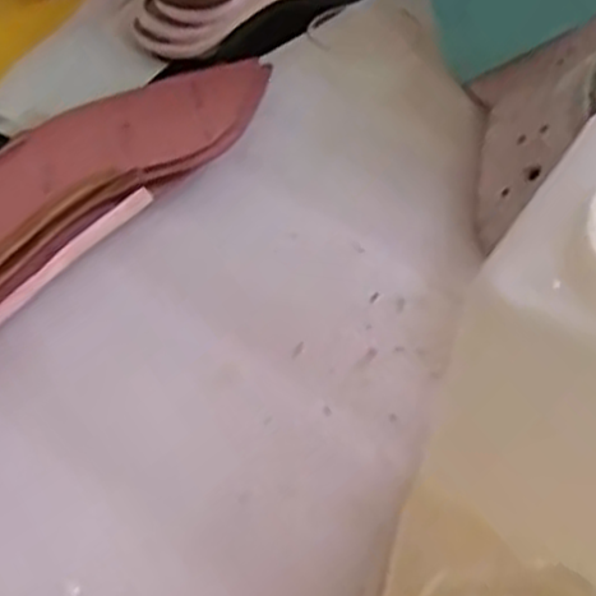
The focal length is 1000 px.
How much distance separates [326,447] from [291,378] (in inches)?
1.23

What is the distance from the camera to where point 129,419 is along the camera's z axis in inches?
13.77

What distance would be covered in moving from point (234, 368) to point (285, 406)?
0.025 m

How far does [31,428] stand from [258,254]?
0.122 metres

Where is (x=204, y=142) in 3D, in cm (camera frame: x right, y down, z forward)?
(-4.2, -7.1, 44.9)

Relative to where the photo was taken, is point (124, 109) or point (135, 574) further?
point (124, 109)

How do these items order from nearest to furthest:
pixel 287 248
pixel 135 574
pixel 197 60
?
1. pixel 135 574
2. pixel 287 248
3. pixel 197 60

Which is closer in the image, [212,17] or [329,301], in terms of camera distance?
[329,301]

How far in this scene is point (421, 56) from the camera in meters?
0.590

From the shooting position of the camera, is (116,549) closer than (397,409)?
Yes

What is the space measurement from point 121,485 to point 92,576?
0.030m

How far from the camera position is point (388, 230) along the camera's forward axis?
439mm

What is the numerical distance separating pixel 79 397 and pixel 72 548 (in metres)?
0.054

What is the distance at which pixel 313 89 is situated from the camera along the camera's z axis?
20.63 inches

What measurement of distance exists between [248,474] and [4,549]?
83 millimetres

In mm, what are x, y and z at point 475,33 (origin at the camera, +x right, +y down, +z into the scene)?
(102, -153, 576)

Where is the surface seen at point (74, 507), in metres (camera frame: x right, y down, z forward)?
(-0.073, 0.068, 0.325)

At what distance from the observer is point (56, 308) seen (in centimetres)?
37.5

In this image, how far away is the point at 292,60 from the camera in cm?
54.9

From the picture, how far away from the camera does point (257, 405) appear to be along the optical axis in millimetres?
360

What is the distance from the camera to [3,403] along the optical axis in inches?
13.34

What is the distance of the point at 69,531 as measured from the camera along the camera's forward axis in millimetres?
322

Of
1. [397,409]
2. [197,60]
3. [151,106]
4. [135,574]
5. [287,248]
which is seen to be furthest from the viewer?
[197,60]
